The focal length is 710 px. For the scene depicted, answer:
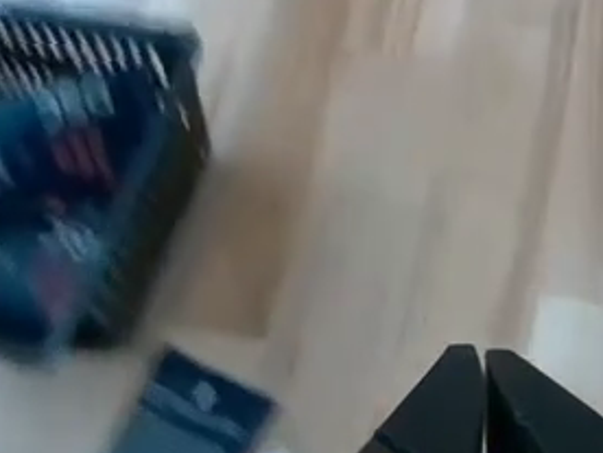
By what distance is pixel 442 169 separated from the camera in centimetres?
25.0

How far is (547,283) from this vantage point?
8.78 inches

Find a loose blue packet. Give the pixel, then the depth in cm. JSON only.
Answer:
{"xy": [175, 436], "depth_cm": 22.8}

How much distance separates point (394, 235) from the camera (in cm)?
24.5

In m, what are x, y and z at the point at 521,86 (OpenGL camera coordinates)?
(0.081, 0.052, -0.255)

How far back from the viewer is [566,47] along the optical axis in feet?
0.84

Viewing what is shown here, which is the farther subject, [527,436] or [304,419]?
[304,419]

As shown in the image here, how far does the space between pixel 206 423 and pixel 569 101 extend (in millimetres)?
167

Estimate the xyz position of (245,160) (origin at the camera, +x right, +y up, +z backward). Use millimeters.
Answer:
(-20, 24, -274)

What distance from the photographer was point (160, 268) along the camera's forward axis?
0.26 m

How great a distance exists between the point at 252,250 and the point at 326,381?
0.06m

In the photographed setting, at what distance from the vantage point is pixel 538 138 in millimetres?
245

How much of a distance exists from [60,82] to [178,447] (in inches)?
4.98

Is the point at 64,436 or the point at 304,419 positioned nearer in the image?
the point at 304,419

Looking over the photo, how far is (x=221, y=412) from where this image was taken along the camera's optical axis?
0.23 meters

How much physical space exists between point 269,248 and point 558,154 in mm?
107

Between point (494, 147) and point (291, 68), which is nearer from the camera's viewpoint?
point (494, 147)

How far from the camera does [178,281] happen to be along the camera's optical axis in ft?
0.86
